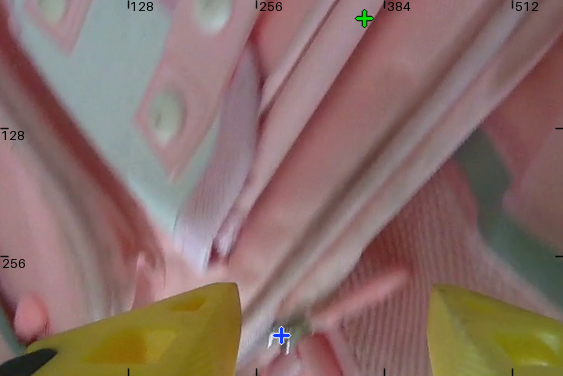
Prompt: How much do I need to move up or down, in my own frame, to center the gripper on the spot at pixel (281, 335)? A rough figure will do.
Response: Down 32 mm.

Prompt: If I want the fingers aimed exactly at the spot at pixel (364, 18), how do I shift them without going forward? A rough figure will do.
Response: Right 6 mm, up 57 mm.

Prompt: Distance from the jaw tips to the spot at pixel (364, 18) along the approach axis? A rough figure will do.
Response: 21 mm.

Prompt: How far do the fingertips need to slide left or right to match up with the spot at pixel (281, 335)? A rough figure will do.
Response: Left 15 mm.

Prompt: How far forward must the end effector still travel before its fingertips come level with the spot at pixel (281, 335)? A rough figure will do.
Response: 19 mm.

